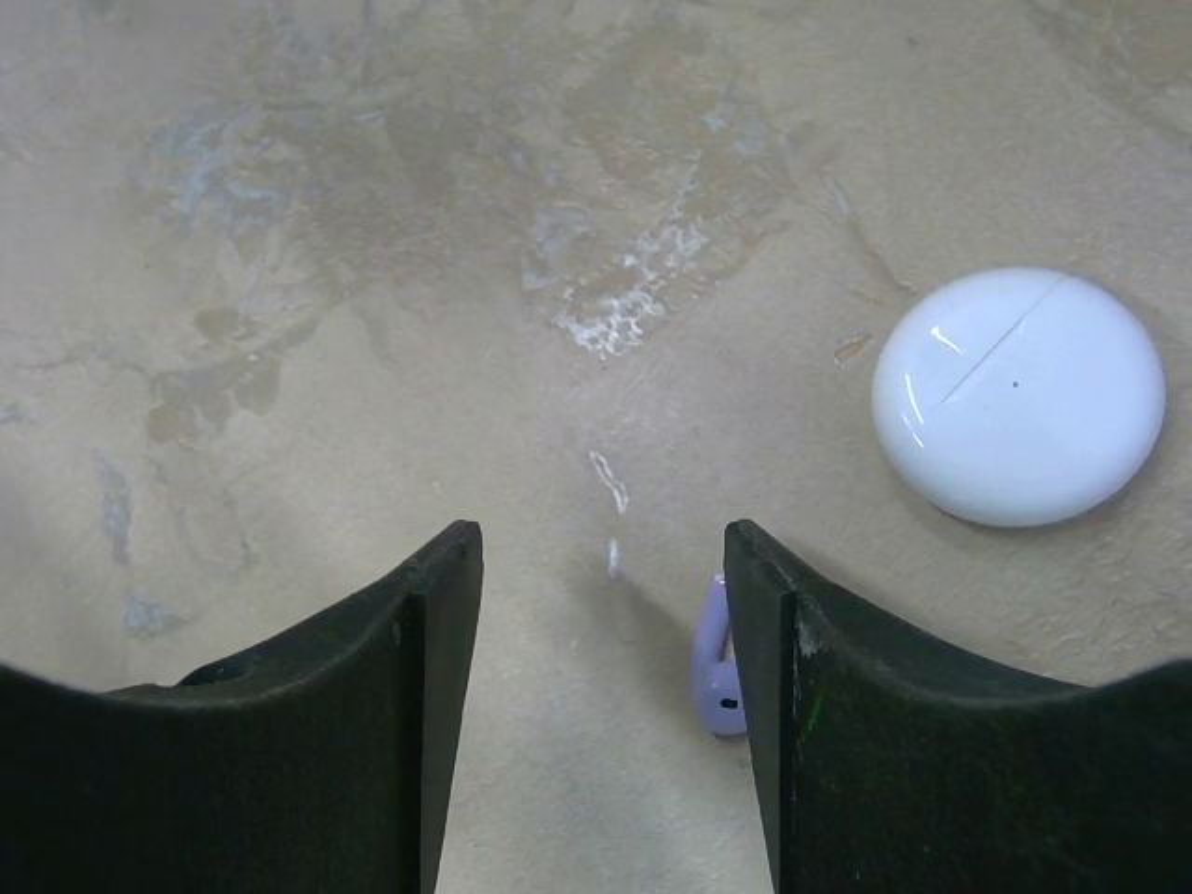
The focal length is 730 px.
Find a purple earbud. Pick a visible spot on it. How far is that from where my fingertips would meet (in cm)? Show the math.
Where the fingertips would meet: at (602, 534), depth: about 15.0 cm
Purple earbud: at (714, 675), depth: about 15.7 cm
Ahead = object depth - fingertip depth = 15.7 - 15.0 = 0.7 cm
Right of the fingertips: about 2.4 cm
Down from the fingertips: about 3.1 cm
Total distance = sqrt(ahead^2 + right^2 + down^2) = sqrt(0.7^2 + 2.4^2 + 3.1^2) = 4.0 cm
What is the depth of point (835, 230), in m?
0.168
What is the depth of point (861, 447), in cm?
15.9
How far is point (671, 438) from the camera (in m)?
0.176
